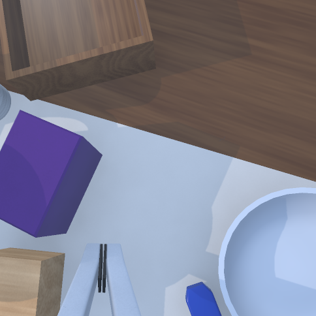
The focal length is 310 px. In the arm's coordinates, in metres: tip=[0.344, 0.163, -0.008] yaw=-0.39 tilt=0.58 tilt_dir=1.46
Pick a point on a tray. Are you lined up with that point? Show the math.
Tray: pixel (70, 34)
Where the gripper would land: (109, 247)
Offset right in the image ≈ -0.031 m
Offset up in the image ≈ 0.152 m
Image right, in the arm's axes = (cos(yaw), sin(yaw)) = (cos(-0.39), sin(-0.39)) = (0.925, -0.380)
Image up, in the arm's axes = (-sin(yaw), cos(yaw)) = (0.380, 0.925)
Move = offset right × image right + offset up × image up = -0.031 × (0.925, -0.380) + 0.152 × (0.380, 0.925) = (0.029, 0.152) m
Target = tip + move = (0.344, 0.163) + (0.029, 0.152) = (0.373, 0.315) m
Distance to move = √(0.029² + 0.152²) = 0.155 m
Lined up (within 0.02 m)? 0.155 ≥ 0.02, so no
